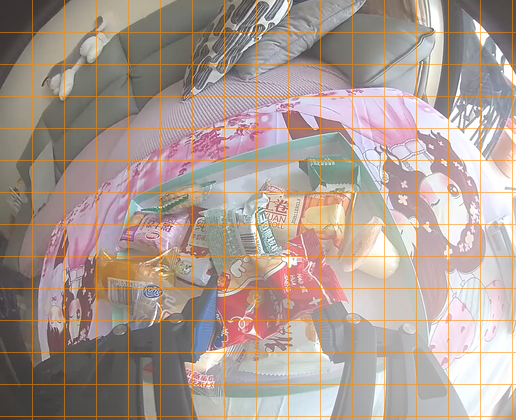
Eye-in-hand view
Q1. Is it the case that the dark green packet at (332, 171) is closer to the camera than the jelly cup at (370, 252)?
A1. no

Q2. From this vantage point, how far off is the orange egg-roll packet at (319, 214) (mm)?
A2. 146 millimetres

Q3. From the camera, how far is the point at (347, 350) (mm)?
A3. 63 millimetres

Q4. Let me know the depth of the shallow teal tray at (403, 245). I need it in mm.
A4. 122 millimetres

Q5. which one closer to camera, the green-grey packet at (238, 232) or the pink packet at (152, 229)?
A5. the green-grey packet

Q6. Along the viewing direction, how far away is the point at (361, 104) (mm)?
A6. 247 millimetres

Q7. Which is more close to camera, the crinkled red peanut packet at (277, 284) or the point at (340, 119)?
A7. the crinkled red peanut packet at (277, 284)

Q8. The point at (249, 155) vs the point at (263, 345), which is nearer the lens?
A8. the point at (263, 345)

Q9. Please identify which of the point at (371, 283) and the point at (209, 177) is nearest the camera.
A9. the point at (371, 283)

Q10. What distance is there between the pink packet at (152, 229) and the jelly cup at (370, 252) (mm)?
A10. 198 millimetres

